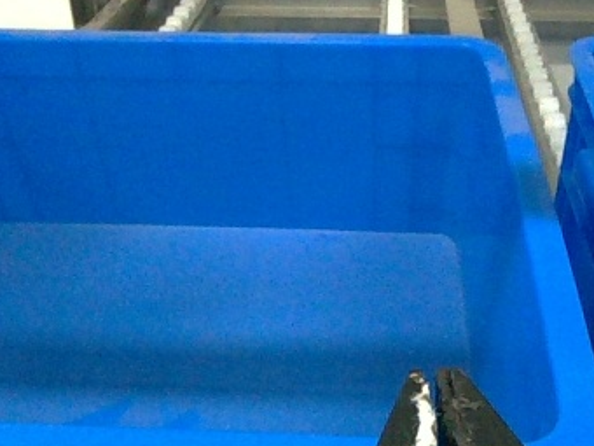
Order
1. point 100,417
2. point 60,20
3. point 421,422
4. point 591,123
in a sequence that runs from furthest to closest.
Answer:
1. point 60,20
2. point 100,417
3. point 591,123
4. point 421,422

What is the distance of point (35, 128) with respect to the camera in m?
0.531

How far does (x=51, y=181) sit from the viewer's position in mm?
559

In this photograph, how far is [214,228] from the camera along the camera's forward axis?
1.860 feet

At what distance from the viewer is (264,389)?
1.463 feet

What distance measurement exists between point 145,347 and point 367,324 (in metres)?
0.148

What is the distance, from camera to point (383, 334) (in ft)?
1.537

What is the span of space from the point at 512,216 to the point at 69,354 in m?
0.306

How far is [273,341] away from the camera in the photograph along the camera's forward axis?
1.555 ft

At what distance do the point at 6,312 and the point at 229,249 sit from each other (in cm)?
16.0

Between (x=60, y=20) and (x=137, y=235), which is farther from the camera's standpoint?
(x=60, y=20)

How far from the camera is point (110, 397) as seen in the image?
0.450m

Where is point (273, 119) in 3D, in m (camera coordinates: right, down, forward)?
(-0.015, -0.071, 0.497)

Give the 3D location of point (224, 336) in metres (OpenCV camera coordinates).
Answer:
(-0.047, 0.077, 0.481)

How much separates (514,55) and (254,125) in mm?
513

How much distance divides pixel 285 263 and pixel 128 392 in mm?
145

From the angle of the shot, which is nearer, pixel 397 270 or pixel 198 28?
pixel 397 270

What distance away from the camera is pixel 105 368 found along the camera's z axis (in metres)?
0.469

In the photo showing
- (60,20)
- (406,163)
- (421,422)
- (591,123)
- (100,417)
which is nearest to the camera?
(421,422)

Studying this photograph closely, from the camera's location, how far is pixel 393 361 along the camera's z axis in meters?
0.452

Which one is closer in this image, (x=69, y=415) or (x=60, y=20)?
(x=69, y=415)

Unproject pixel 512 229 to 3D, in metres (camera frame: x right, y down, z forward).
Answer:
(0.103, 0.003, 0.328)

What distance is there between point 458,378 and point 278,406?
0.353 metres
